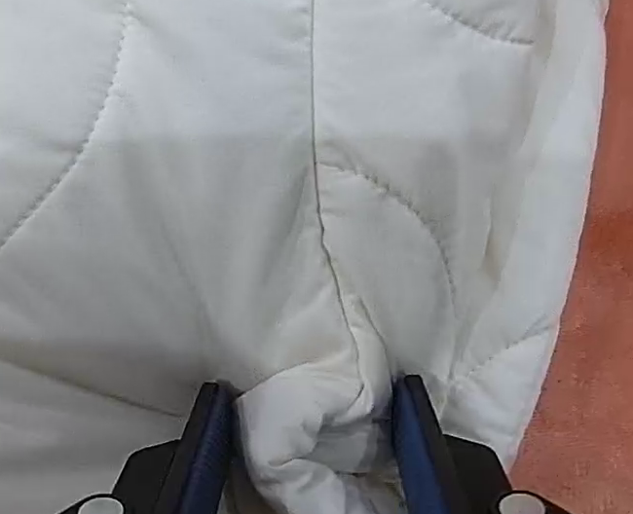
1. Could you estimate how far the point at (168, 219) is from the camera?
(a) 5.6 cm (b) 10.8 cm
b
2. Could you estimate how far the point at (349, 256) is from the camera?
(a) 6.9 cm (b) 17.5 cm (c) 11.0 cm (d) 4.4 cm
c
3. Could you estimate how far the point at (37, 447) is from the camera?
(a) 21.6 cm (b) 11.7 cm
b
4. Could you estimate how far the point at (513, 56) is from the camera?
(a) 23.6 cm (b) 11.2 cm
b
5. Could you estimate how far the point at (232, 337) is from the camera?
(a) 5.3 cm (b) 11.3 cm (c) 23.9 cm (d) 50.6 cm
b
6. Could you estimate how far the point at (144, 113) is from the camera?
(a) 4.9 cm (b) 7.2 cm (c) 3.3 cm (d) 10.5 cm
d
